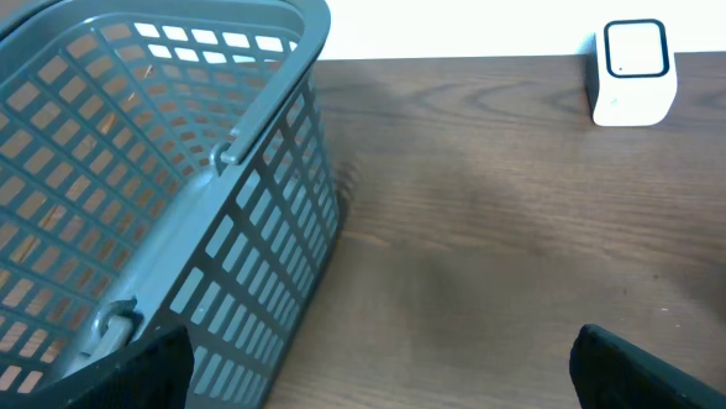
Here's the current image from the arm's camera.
**Question:** I wonder if the point at (120, 318) is further away from the camera than the point at (305, 189). Answer yes or no.
**Answer:** no

**Question:** Estimate the true distance between the point at (120, 318) and the point at (217, 368). Measure in cm. No need to be exact.
**Answer:** 13

**Question:** Where along the depth axis is the point at (217, 368), counting from the camera? Measure in cm. No need to be exact.
**Answer:** 29

